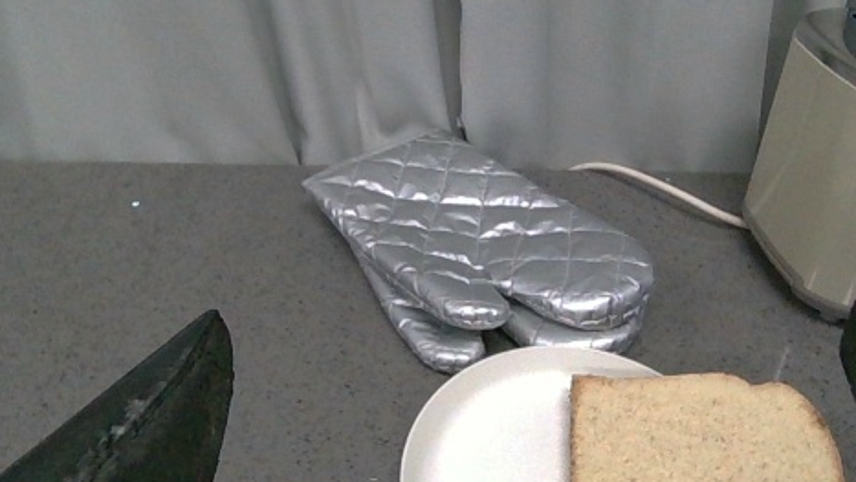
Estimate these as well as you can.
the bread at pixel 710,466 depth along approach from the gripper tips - 7 inches
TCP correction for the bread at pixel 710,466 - 5 inches right and 10 inches down
